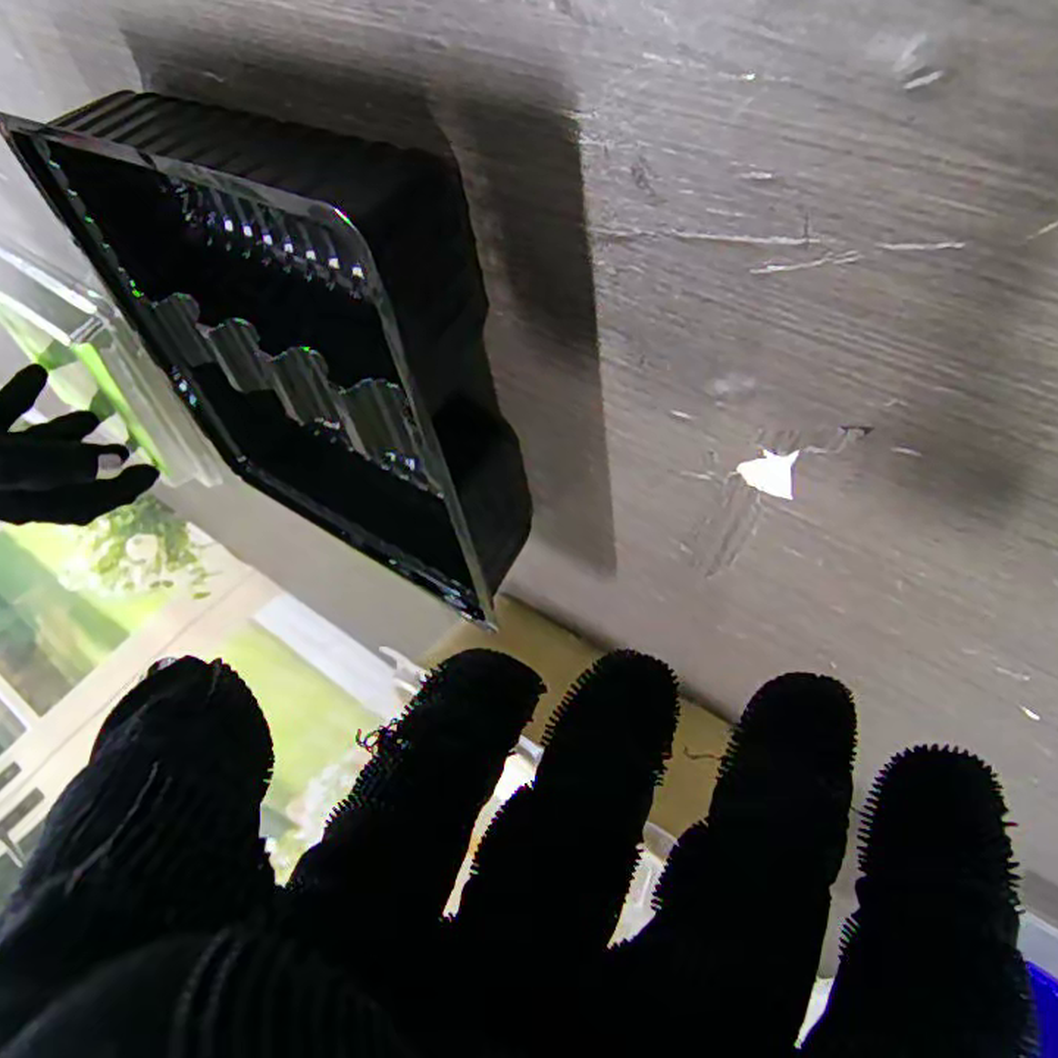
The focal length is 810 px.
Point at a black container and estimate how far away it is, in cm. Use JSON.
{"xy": [329, 291], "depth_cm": 22.7}
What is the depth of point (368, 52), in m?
0.163
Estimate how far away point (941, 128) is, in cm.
10.5
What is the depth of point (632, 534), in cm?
23.7
